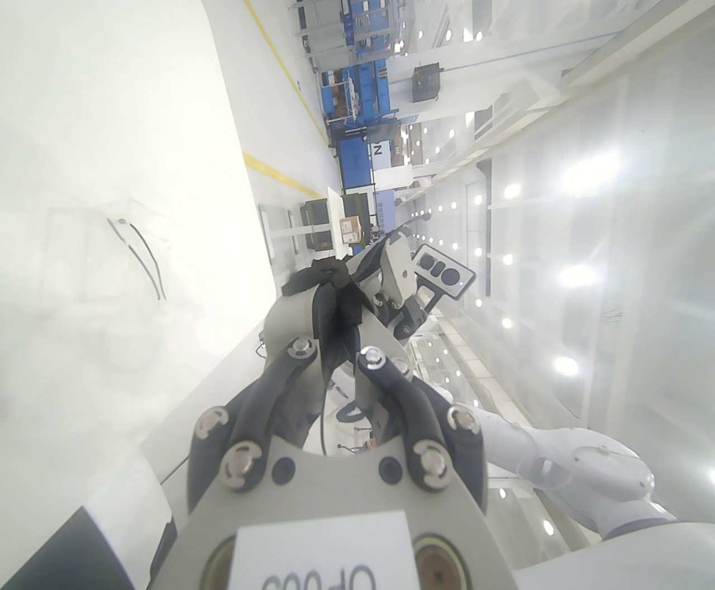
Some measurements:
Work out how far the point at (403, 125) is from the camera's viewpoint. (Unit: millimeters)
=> ~5851 mm
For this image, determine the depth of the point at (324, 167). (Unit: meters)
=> ~4.747 m
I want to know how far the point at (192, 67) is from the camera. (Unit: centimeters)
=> ~39.3 cm
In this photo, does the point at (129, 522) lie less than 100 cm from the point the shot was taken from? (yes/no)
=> yes
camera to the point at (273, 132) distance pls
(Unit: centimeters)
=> ~252.6 cm
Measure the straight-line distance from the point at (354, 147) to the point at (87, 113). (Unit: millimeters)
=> ~6192 mm
